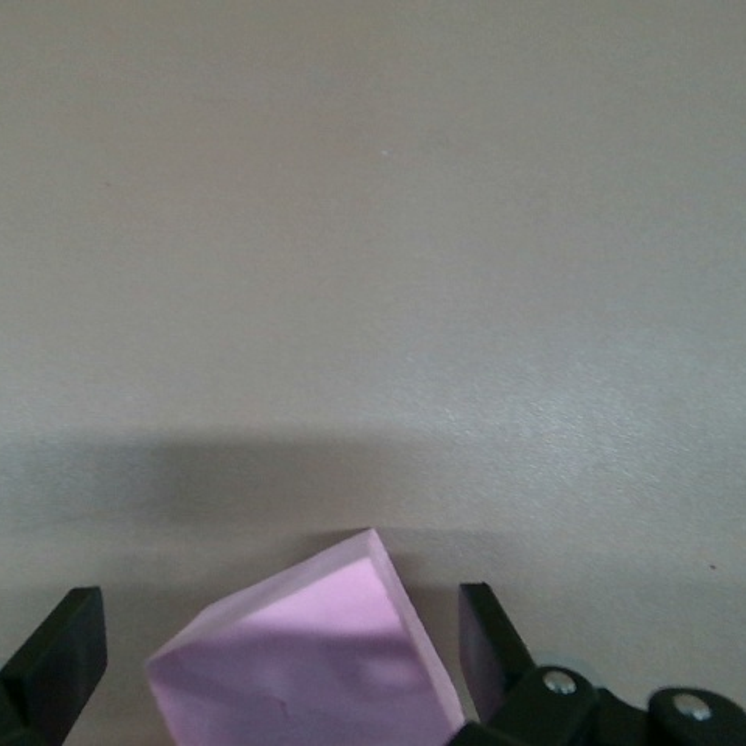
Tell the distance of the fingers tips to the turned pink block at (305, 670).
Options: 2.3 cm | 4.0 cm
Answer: 2.3 cm
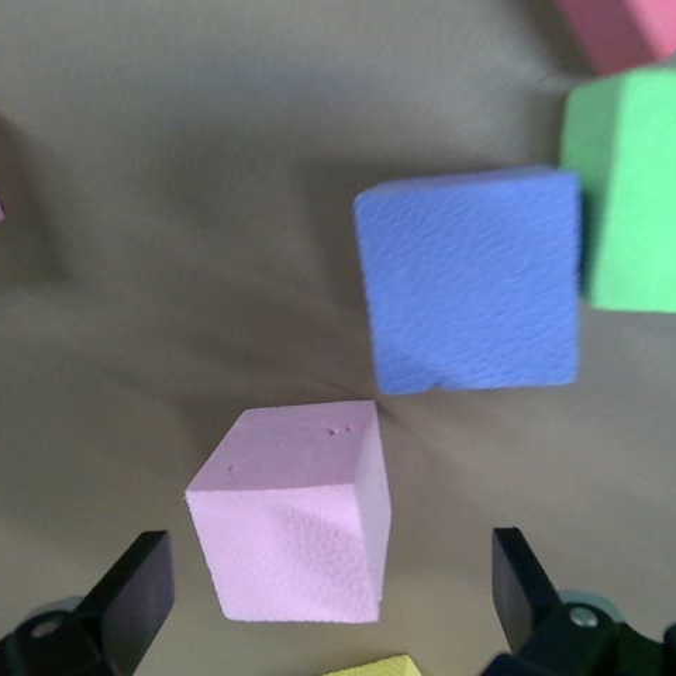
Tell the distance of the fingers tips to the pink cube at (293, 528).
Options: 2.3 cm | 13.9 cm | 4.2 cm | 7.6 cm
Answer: 2.3 cm
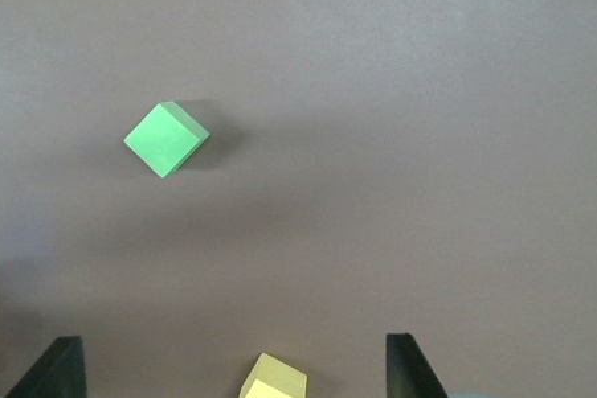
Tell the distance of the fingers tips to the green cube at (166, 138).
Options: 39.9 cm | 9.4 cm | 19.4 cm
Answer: 39.9 cm
